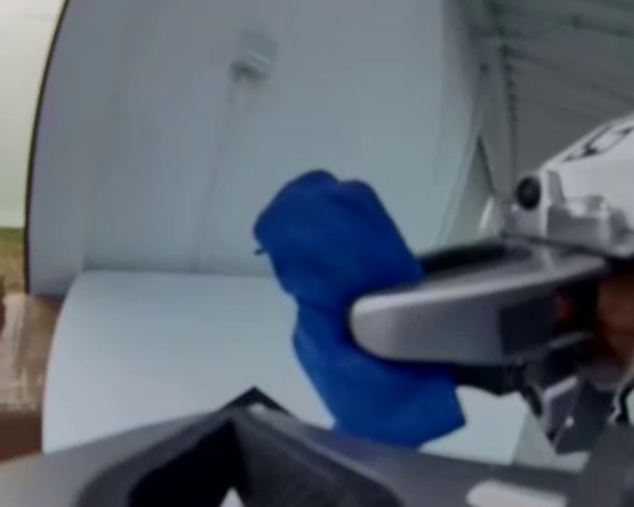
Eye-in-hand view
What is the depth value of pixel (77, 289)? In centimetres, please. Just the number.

30.7

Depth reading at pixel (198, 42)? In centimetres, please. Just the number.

41.4

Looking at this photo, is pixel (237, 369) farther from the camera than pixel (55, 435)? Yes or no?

Yes

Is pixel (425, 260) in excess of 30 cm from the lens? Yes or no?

No

